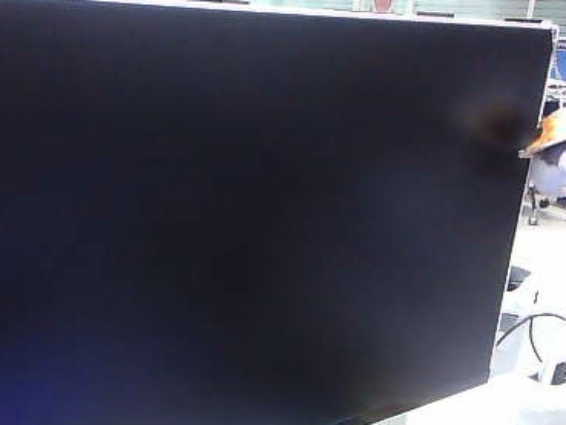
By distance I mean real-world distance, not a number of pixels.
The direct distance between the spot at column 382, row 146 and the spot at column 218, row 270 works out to 5.9 inches.
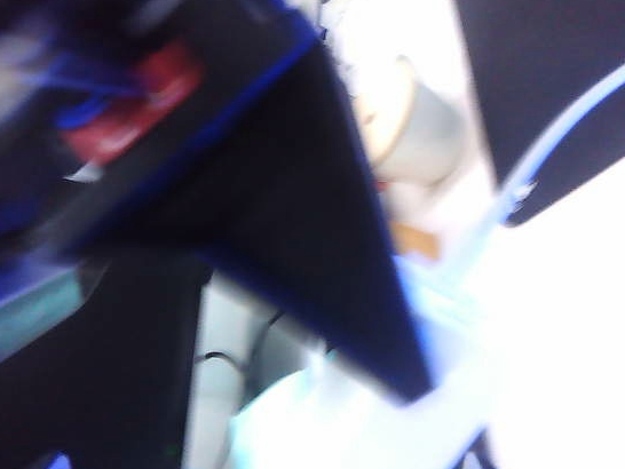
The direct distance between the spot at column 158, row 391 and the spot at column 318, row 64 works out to 13.3 inches.
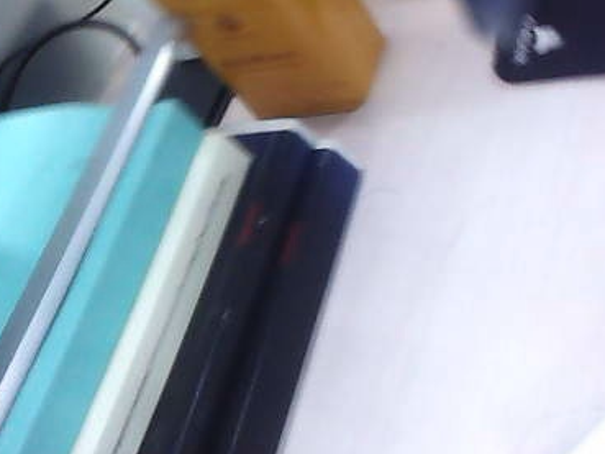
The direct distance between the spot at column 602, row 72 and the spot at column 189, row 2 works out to 8.0 inches.
